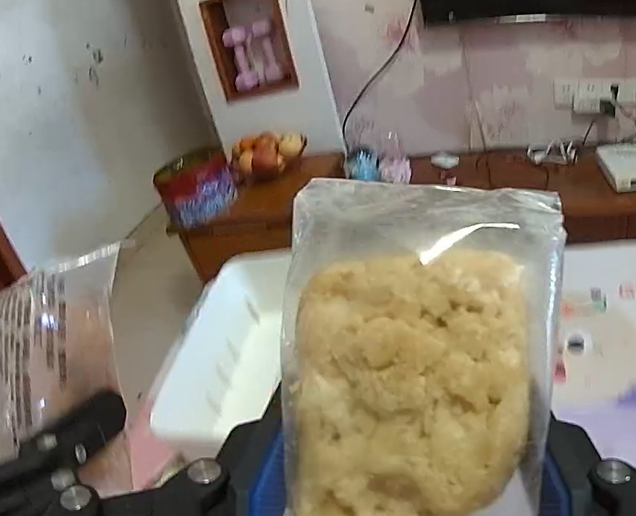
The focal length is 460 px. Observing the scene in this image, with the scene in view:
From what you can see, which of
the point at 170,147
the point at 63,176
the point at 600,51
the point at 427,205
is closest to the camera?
the point at 427,205

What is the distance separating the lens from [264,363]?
1.645 feet

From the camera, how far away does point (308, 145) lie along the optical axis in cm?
153.8

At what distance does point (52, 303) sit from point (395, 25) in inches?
56.06

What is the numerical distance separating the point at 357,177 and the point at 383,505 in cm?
133.9

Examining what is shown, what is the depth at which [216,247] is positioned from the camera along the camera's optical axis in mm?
1369

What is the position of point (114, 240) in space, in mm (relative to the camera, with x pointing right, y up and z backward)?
(-1162, 99, -2412)

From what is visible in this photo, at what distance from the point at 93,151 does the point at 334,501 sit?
2572mm

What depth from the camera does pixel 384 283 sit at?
0.10m

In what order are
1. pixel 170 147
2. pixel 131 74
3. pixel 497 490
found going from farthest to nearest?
pixel 170 147 → pixel 131 74 → pixel 497 490

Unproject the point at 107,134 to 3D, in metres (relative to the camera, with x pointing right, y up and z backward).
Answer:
(-1.216, 0.680, -2.326)

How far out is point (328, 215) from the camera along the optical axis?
0.11 meters

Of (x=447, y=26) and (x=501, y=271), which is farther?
(x=447, y=26)

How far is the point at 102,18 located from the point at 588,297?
8.997ft

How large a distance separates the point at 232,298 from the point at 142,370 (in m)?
1.29

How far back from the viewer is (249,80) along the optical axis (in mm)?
1504

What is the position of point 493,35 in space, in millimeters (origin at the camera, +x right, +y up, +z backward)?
(517, 704, -1227)

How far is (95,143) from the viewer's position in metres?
2.26

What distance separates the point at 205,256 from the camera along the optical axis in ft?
4.62

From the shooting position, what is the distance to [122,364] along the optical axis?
168.3 cm

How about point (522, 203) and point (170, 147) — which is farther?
point (170, 147)

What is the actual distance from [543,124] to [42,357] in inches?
60.55

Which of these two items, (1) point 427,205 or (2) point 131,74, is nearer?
(1) point 427,205
